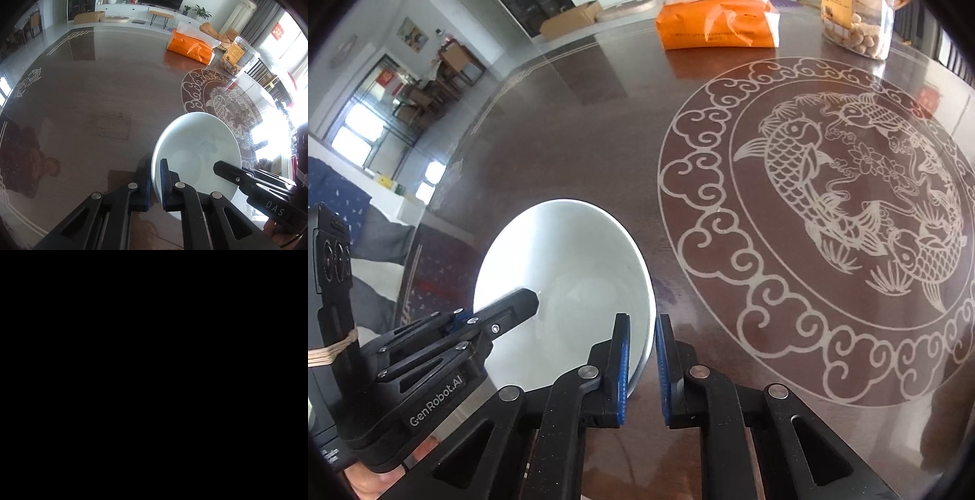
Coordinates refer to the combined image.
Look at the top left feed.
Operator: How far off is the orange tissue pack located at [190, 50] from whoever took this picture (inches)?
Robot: About 10.8 in.
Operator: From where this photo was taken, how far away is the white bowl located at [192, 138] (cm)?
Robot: Depth: 14.0 cm.
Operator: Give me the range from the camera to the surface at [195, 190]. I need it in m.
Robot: It's roughly 0.069 m from the lens.
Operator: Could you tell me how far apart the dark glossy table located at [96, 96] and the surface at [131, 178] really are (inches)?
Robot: It's about 5.5 in.
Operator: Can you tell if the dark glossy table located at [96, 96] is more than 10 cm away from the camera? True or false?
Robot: True
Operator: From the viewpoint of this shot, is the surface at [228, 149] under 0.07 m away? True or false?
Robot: False
